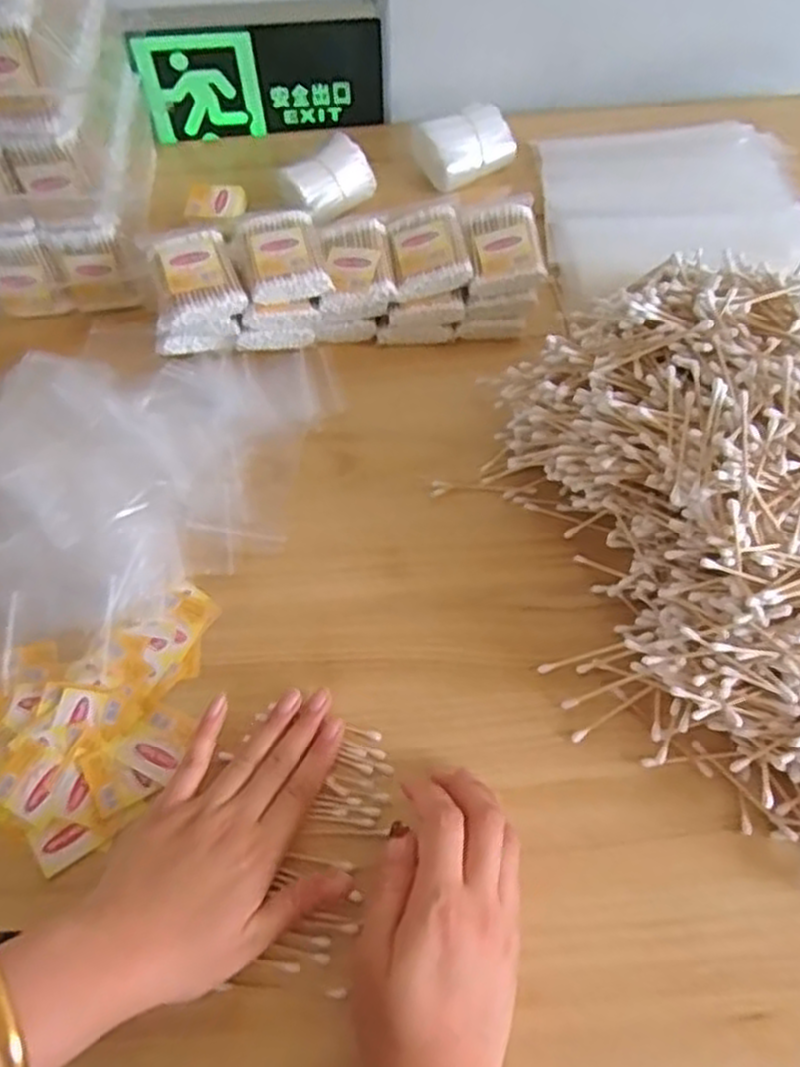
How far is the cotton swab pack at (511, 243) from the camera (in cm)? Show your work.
Edge pixels: (506, 202), (506, 292)
Real size ~ 6.8 cm
Size in pixels = 292 - 202 = 90 px
Focal length ~ 790 px
Depth = focal length * real size / size in pixels = 790 * 6.8 / 90 = 59.7 cm
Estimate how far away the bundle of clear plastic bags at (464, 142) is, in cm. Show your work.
Edge pixels: (417, 165), (509, 127)
Real size ~ 8.7 cm
Size in pixels = sqrt((509 - 417)**2 + (165 - 127)**2) = 100 px
Depth = focal length * real size / size in pixels = 790 * 8.7 / 100 = 68.7 cm
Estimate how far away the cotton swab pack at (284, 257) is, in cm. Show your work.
Edge pixels: (235, 257), (323, 257)
Real size ~ 6.5 cm
Size in pixels = 323 - 235 = 88 px
Depth = focal length * real size / size in pixels = 790 * 6.5 / 88 = 58.4 cm
